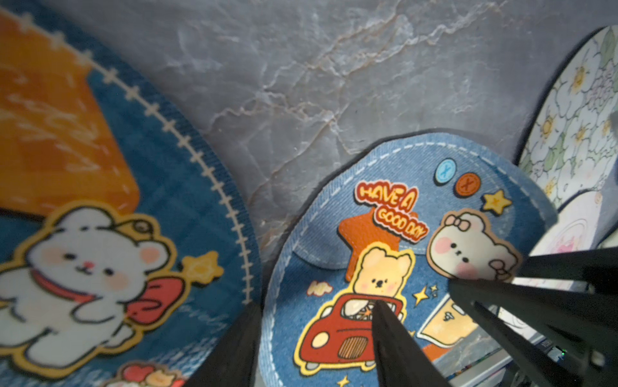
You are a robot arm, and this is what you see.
What's the left-right and up-down distance between where the gripper is pointing and the blue denim-print coaster located at x=384, y=214? No need to be exact.
Right 37 mm / up 29 mm
What's the left-right and up-down distance between where the gripper is pointing and the dark blue rabbit coaster located at x=100, y=251? No need to be exact.
Left 66 mm / up 42 mm
What is the projected distance from the fingertips to the blue denim-print coaster located at x=384, y=214 along the approach direction? No need to be exact.
Approximately 30 mm
